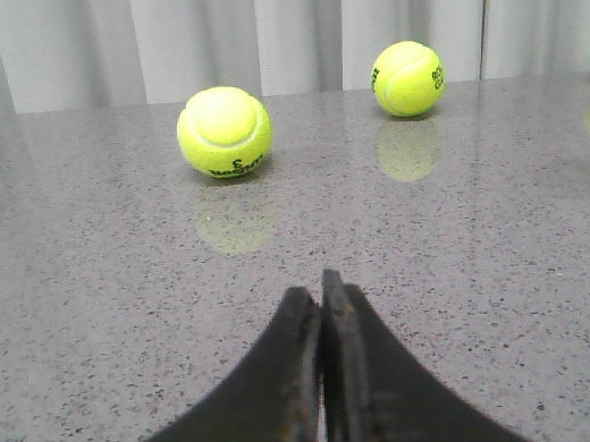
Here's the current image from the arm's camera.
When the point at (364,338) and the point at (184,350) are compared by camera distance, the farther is the point at (184,350).
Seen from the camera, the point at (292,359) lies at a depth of 8.5 cm.
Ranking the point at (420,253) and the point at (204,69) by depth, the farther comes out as the point at (204,69).
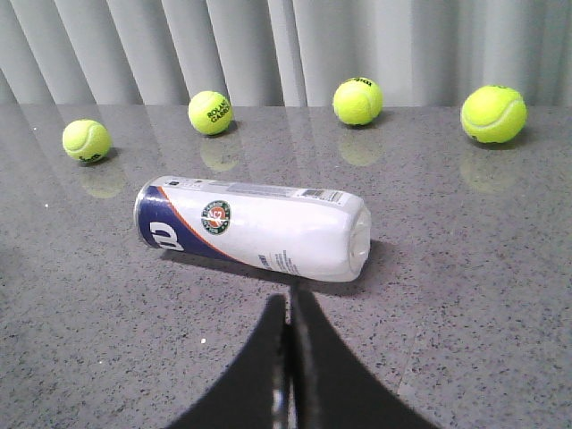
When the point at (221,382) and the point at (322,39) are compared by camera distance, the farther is the point at (322,39).
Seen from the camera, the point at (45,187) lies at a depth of 61.7 cm.
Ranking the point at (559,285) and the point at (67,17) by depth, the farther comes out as the point at (67,17).
